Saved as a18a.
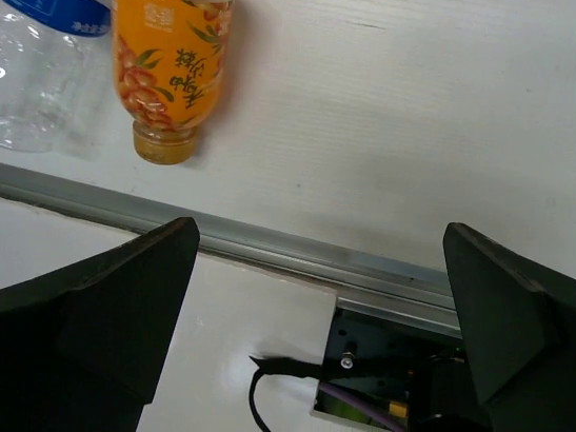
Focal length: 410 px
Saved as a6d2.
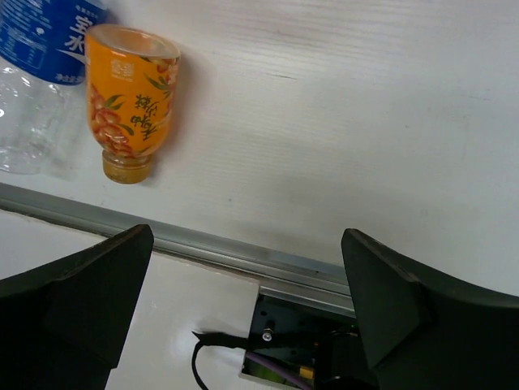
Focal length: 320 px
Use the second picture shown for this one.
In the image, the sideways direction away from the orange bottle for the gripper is right.
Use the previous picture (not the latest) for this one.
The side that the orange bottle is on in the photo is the left.
